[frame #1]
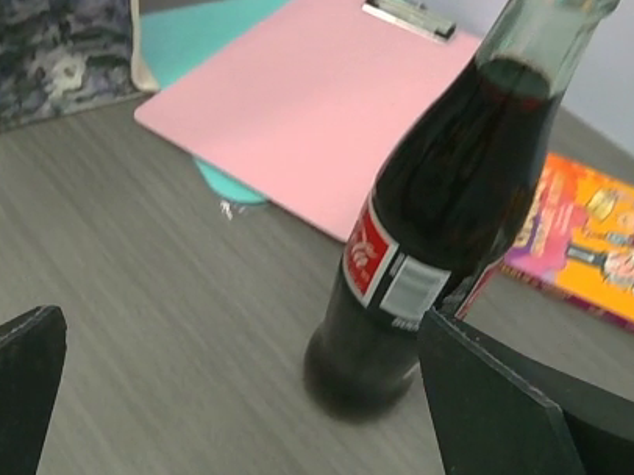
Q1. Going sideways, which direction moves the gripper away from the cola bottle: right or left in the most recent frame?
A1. Left

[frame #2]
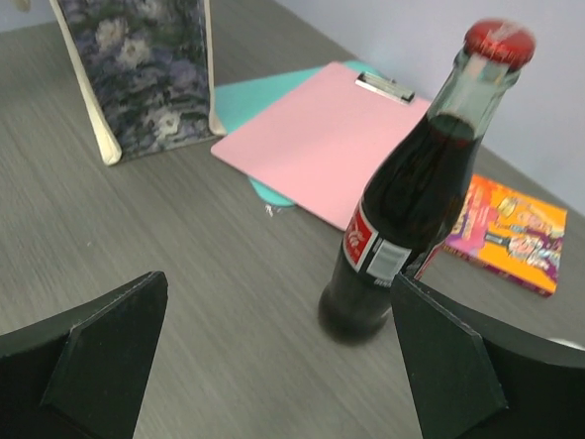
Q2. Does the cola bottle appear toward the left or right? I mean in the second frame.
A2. Right

